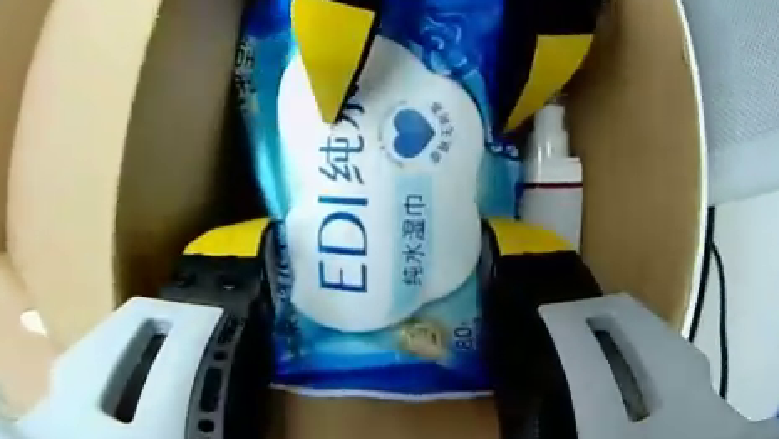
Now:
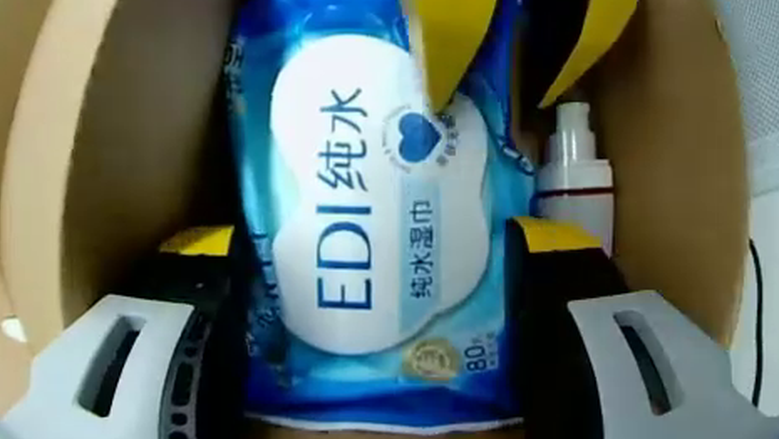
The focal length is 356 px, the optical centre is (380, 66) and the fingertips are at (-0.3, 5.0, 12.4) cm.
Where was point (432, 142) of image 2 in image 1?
[426, 138]
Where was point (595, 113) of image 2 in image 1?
[569, 113]
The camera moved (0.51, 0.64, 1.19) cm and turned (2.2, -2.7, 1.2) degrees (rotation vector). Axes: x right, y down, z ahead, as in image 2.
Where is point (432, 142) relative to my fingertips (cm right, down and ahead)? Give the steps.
In image 1: (426, 138)
Lens distortion: too large to triangulate
Depth: about 11.1 cm
Right of the camera = (x - centre x) * depth / focal length = (432 - 380) * 11.1 / 356 = 1.6 cm
Down from the camera = (y - centre y) * depth / focal length = (142 - 66) * 11.1 / 356 = 2.4 cm
Offset = (right, down, depth) - fingertips = (1.6, 2.4, 11.1) - (-0.3, 5.0, 12.4) = (1.9, -2.6, -1.3) cm
Between the fingers? no
